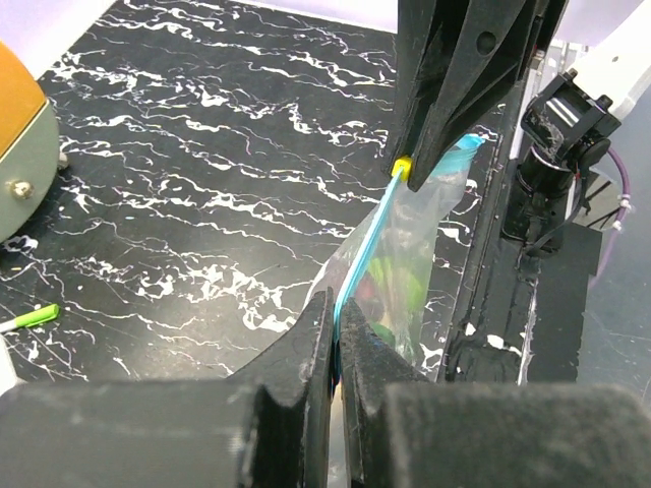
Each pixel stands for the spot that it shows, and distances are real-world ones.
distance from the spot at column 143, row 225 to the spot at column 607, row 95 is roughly 52.9 cm
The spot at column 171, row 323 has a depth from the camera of 48.5 cm.
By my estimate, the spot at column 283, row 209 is 55.3 cm from the camera.
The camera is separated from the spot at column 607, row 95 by 41.0 cm.
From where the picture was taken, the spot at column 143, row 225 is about 55.2 cm away.
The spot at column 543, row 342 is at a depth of 44.9 cm.
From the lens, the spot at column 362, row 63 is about 68.3 cm away.
